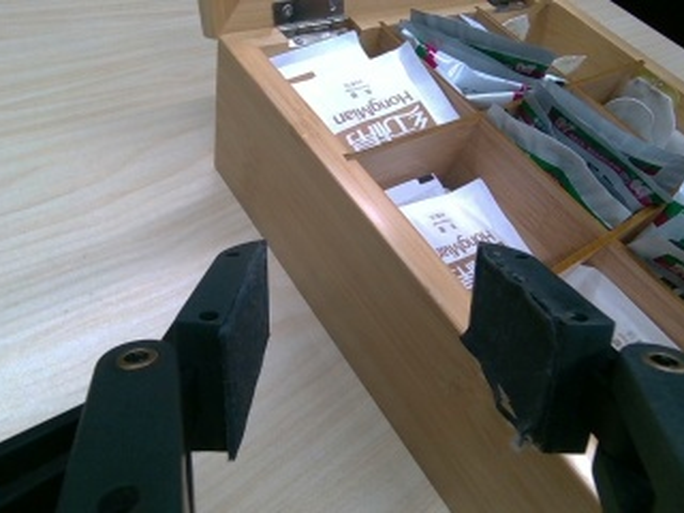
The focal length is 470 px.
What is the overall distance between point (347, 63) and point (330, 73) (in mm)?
12

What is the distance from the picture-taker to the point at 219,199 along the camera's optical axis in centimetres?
23.2

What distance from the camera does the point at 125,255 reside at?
7.96 inches

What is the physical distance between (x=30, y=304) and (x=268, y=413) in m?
0.10

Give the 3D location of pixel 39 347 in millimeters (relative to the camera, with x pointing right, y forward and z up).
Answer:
(-114, 172, -34)

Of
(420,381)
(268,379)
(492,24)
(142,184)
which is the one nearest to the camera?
(420,381)

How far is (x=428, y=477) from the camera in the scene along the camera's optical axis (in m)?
0.18

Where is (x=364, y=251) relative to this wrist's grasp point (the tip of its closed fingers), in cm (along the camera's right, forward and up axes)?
(0.0, 4.2, 0.9)

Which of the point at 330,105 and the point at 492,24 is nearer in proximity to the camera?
the point at 330,105

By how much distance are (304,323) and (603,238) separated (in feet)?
0.40

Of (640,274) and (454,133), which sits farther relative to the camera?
(454,133)

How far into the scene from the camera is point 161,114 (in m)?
0.26

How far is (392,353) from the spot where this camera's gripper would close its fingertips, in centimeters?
5.8

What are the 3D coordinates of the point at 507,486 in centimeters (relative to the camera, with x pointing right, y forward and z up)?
(4.9, 13.8, -6.8)

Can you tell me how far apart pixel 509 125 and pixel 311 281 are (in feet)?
0.34

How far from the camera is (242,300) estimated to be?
8.2cm

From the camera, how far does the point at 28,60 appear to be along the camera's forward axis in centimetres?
25.9

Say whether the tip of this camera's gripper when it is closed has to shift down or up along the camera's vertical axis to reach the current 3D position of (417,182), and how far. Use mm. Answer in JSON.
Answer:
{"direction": "up", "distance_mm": 39}

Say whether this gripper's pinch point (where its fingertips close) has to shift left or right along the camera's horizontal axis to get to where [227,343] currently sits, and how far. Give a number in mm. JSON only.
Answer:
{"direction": "left", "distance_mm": 26}

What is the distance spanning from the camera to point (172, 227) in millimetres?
216

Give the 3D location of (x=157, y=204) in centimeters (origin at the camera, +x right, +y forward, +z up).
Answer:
(-8.9, 22.2, 2.5)

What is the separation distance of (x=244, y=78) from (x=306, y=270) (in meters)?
0.08

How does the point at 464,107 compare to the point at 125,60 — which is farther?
the point at 125,60

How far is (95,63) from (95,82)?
0.02 metres

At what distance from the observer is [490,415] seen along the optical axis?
13.3 cm

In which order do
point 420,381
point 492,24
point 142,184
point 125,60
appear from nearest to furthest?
point 420,381
point 142,184
point 492,24
point 125,60

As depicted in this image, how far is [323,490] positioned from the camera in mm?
166
